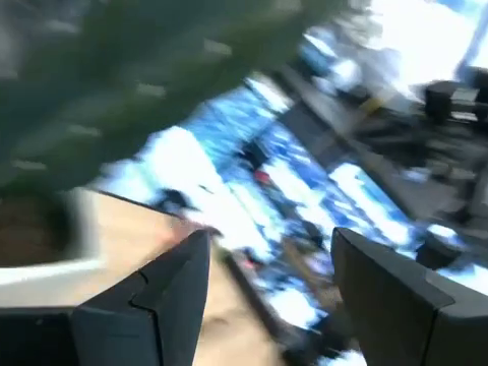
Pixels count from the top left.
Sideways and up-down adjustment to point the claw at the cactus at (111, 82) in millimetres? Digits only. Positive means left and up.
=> (63, 49)
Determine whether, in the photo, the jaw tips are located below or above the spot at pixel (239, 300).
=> above
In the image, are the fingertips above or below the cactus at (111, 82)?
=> below
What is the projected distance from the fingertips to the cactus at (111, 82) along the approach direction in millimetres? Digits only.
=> 45
